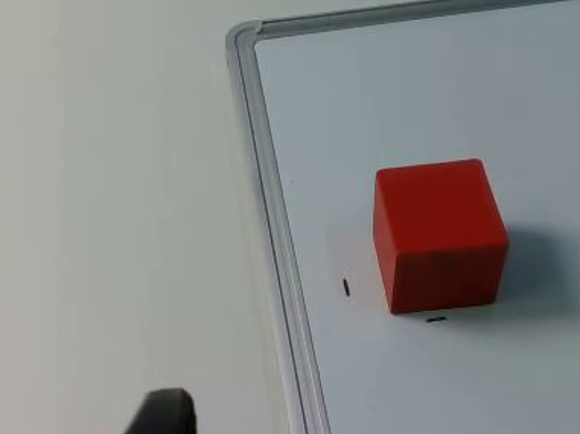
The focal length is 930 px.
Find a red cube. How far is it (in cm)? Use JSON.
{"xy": [437, 227], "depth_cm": 40.9}
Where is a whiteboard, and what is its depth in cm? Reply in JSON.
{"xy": [553, 410], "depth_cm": 40.7}
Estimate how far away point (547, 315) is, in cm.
43.7
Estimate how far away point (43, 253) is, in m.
0.485
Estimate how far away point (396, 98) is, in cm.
54.1
